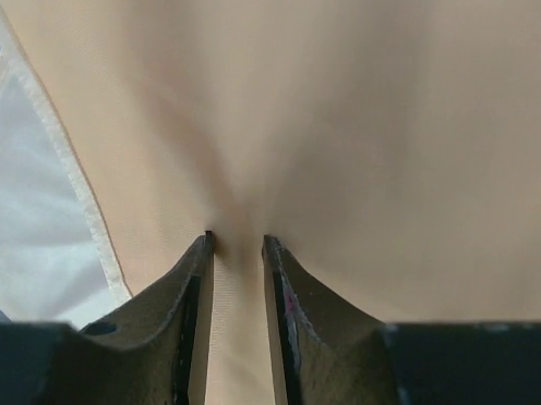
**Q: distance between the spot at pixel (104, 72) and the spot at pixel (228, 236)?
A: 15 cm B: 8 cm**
B

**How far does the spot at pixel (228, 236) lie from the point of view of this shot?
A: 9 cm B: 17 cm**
B

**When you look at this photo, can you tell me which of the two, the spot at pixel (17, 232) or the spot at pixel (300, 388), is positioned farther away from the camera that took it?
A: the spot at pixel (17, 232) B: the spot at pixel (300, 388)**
A

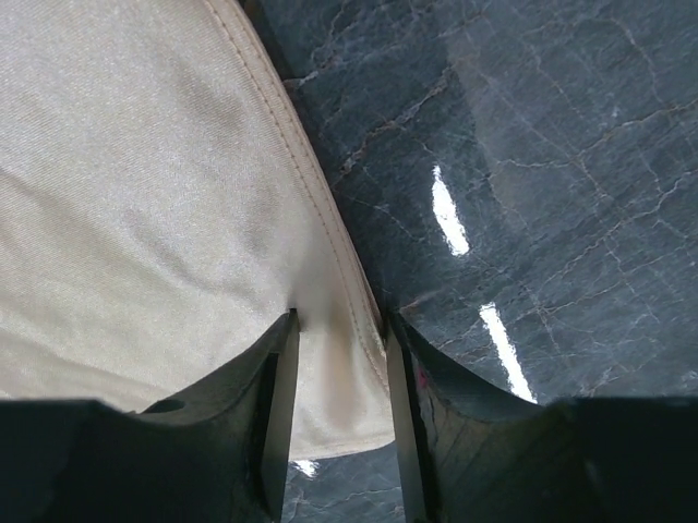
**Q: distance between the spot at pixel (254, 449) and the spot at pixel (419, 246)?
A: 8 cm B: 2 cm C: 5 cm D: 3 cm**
A

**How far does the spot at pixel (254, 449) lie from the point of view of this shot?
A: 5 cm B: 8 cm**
B

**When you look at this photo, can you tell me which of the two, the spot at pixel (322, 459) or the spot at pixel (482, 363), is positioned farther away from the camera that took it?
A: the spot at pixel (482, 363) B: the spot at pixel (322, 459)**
B

